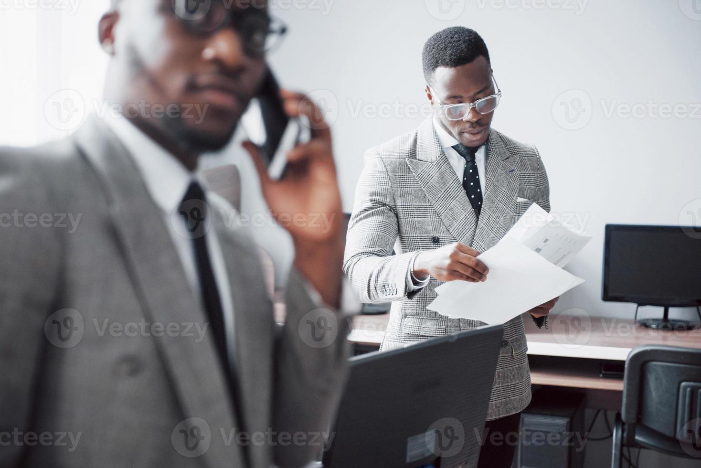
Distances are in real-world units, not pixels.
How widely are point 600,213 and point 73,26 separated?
9.08ft

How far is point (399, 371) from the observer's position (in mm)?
782

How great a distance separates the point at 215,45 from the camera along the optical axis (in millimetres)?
452

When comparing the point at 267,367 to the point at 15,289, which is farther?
the point at 267,367

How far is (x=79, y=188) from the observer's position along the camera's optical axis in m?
0.41

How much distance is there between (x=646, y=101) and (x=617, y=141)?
228 millimetres

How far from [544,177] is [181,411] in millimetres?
1451

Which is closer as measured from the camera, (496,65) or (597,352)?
(597,352)

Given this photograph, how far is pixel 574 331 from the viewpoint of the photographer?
2.79 m

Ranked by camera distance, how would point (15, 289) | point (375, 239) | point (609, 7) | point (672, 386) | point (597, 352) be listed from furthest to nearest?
point (609, 7)
point (597, 352)
point (672, 386)
point (375, 239)
point (15, 289)

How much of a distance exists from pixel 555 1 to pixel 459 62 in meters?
1.87

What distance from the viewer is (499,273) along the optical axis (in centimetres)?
134

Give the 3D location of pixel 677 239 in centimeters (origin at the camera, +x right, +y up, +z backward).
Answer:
(148, -3, -278)

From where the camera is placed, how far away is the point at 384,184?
1536 mm

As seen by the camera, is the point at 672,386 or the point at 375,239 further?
the point at 672,386

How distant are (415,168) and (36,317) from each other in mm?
1256

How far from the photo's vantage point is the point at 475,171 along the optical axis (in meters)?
1.61

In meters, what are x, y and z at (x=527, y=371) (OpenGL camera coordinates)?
(0.46, -0.36, -1.60)

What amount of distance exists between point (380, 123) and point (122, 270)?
10.2 ft

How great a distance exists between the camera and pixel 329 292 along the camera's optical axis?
52 centimetres

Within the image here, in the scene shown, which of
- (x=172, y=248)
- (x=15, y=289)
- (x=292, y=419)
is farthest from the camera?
(x=292, y=419)

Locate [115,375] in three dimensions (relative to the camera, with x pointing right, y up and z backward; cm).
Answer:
(-15, -9, -40)

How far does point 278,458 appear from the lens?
1.75ft
